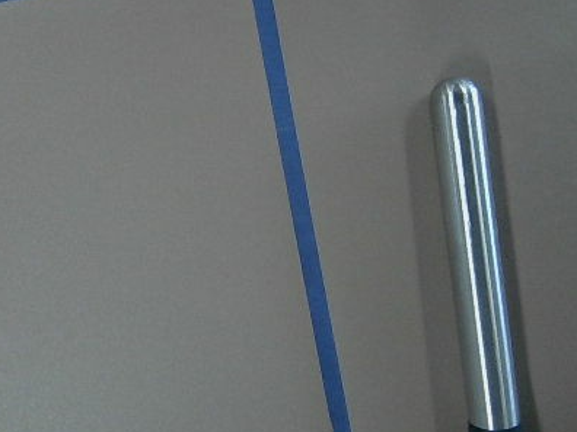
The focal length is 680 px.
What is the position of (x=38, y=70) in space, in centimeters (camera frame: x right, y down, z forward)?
(-12.5, -7.3, 33.0)

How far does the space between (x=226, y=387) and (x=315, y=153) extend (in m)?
0.132

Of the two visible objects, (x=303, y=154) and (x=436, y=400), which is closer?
(x=303, y=154)

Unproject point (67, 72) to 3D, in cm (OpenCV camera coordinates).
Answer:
(-11.1, -7.2, 33.1)

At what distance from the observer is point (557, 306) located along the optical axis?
1.195 ft

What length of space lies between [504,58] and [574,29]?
3.7 cm

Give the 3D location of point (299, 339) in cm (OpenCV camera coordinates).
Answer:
(0.5, 6.4, 35.9)

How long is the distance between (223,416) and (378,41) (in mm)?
211

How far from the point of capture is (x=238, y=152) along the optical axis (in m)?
0.342

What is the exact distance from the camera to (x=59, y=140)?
336 mm

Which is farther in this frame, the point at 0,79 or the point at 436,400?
the point at 436,400

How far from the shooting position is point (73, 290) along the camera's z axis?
1.143 feet

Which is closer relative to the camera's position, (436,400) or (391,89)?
(391,89)

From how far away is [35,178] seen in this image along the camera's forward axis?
338mm

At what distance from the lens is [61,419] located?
35.9 centimetres

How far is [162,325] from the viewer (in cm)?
35.4

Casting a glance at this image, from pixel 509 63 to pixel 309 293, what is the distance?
6.04 inches

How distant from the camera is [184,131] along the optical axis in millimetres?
339

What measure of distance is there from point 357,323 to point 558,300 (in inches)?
4.10

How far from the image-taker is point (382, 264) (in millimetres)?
355

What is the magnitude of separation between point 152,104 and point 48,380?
0.156 metres
